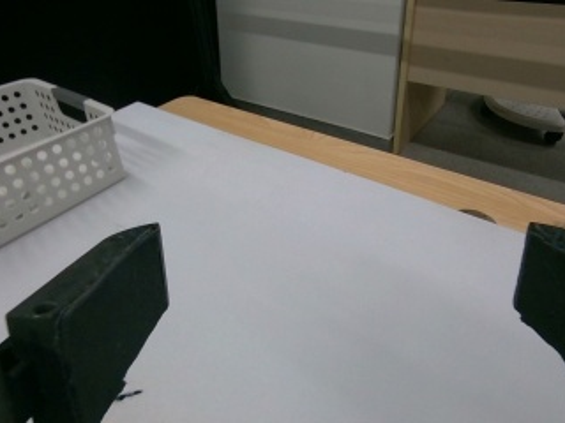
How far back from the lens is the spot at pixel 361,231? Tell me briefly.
361 millimetres, roughly.
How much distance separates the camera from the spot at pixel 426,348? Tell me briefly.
It's roughly 262 millimetres from the lens.
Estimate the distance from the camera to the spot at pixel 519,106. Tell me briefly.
The depth is 1576 millimetres.
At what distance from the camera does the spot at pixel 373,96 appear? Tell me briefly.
About 1478 millimetres.
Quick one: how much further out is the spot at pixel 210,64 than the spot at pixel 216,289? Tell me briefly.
Depth difference is 1159 millimetres.
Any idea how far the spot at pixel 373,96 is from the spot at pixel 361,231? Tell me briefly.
It's about 1245 millimetres.
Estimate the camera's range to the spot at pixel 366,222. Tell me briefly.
370 millimetres.
